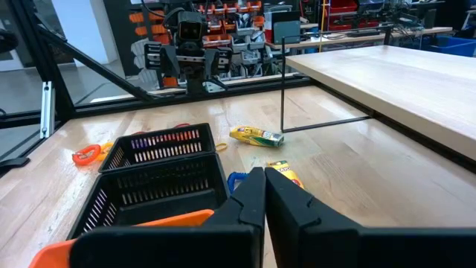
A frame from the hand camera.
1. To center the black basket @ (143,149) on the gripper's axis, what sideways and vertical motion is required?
left 0.177 m and down 0.113 m
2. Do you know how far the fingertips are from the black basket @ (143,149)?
0.352 m
